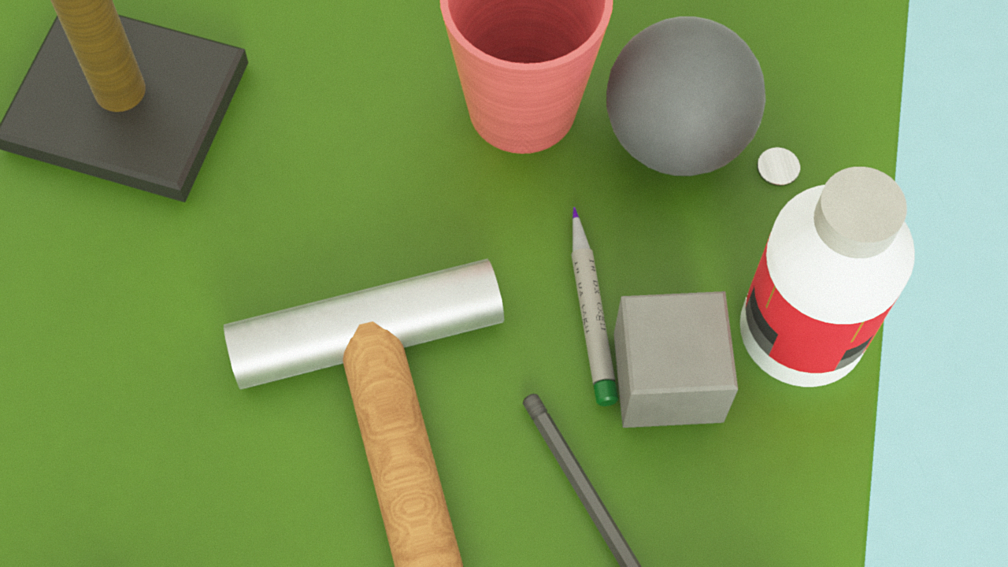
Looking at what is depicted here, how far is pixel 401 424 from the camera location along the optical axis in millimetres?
574

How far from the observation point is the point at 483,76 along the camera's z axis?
0.590 metres

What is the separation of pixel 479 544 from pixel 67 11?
26.2 cm

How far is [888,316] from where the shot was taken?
137.9 centimetres

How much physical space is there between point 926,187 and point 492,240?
2.968 feet

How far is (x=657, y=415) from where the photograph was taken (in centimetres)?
58.8

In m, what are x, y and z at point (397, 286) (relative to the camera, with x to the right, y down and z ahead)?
(-0.043, 0.001, 0.599)

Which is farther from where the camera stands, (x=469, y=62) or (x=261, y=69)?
(x=261, y=69)

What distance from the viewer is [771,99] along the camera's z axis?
666 mm

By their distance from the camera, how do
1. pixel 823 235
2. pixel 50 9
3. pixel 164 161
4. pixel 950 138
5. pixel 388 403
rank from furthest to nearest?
pixel 950 138, pixel 50 9, pixel 164 161, pixel 388 403, pixel 823 235

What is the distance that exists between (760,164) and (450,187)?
0.136 metres

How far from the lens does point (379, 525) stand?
58.3 cm

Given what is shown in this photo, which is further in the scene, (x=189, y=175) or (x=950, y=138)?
(x=950, y=138)

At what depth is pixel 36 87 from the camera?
2.125 ft

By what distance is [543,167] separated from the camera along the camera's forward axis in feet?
2.133

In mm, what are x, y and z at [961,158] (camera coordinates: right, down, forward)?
(447, -122, 1450)

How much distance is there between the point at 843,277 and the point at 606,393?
11.4cm

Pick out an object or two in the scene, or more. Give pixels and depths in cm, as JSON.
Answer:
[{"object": "cup", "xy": [520, 90], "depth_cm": 59.2}, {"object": "ball", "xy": [685, 96], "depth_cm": 59.4}]
